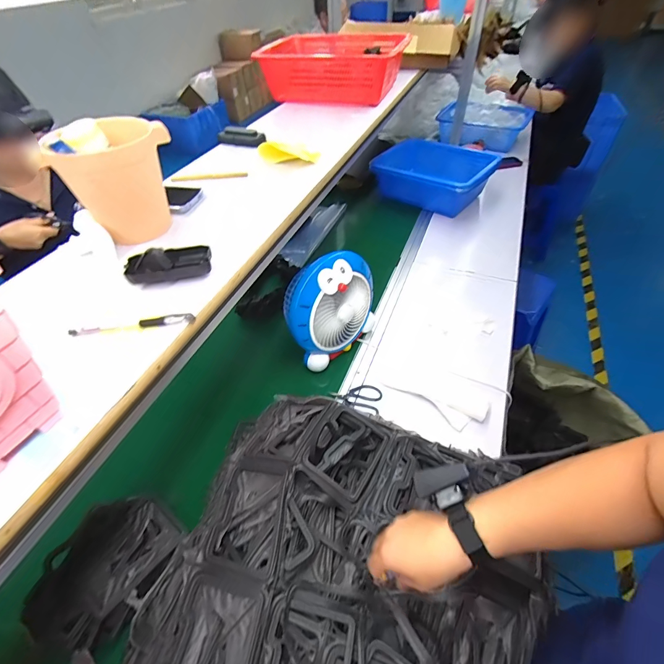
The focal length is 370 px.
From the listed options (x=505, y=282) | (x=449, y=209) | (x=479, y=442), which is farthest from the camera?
(x=449, y=209)

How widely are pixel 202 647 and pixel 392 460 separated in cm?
34.9

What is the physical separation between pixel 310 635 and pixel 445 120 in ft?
5.905

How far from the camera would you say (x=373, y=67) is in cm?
88.7

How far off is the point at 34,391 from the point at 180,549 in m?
0.344

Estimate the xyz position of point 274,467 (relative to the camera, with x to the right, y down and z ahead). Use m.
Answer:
(-0.091, 0.215, 0.581)

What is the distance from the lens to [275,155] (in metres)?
0.719

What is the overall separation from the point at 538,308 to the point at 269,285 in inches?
38.50

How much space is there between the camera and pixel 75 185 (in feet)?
1.636

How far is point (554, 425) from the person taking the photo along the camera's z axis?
1161 mm

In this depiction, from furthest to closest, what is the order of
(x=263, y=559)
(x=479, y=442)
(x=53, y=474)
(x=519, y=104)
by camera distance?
(x=519, y=104) → (x=479, y=442) → (x=263, y=559) → (x=53, y=474)

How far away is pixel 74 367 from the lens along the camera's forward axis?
1.314ft

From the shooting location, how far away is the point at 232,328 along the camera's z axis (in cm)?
93.5

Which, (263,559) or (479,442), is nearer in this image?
(263,559)

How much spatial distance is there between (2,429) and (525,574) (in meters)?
0.623

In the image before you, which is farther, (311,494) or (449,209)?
(449,209)

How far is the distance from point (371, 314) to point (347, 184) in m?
0.714

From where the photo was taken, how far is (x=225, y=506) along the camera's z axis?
0.551 metres

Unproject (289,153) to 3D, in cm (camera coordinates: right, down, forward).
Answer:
(-8.2, -34.2, 70.3)

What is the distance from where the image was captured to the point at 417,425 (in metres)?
0.732

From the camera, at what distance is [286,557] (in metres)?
0.507

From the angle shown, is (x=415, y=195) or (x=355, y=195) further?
(x=355, y=195)

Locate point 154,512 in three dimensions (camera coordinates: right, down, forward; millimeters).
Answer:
(-295, 299, 609)
